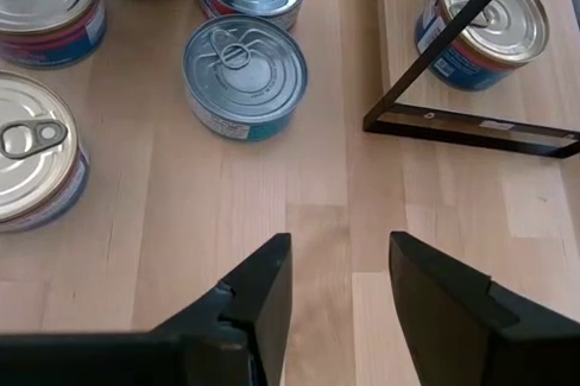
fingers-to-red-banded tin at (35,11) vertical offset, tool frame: up by 7 cm
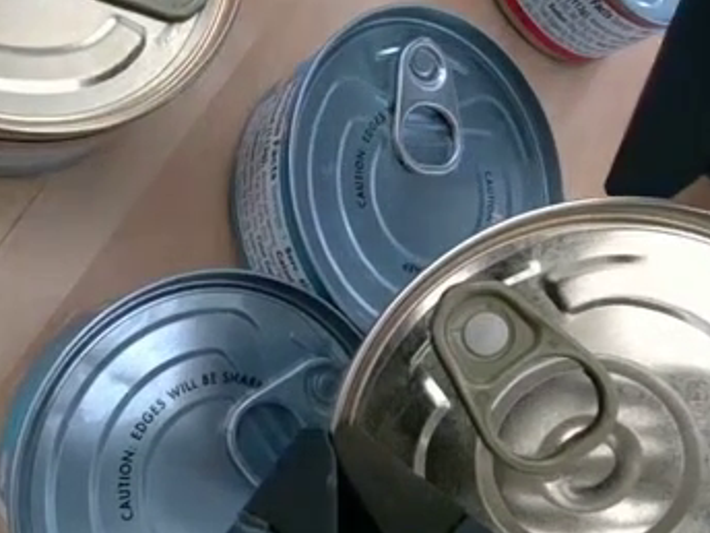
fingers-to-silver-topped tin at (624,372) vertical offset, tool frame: up by 1 cm
